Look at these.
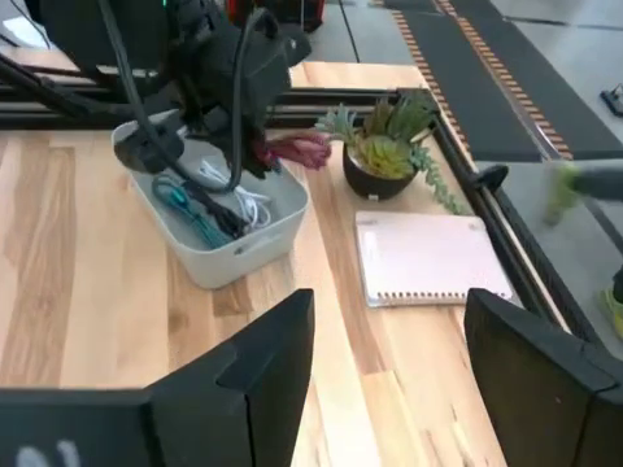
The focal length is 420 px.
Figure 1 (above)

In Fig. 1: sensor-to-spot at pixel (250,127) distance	366 mm
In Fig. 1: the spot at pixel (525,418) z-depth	72 mm
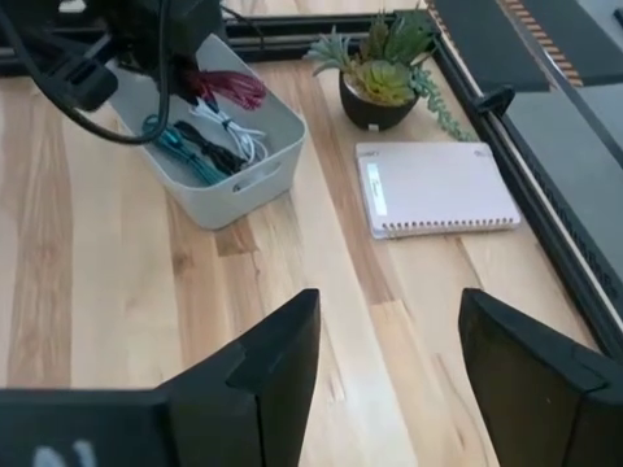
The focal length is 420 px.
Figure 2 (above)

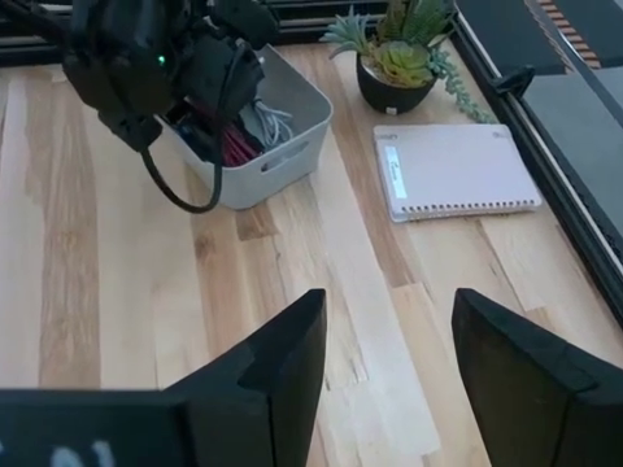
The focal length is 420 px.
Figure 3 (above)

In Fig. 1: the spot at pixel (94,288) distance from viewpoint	451 mm
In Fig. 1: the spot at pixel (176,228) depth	497 mm
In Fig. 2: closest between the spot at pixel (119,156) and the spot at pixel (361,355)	the spot at pixel (361,355)
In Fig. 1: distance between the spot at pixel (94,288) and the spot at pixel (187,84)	244 mm
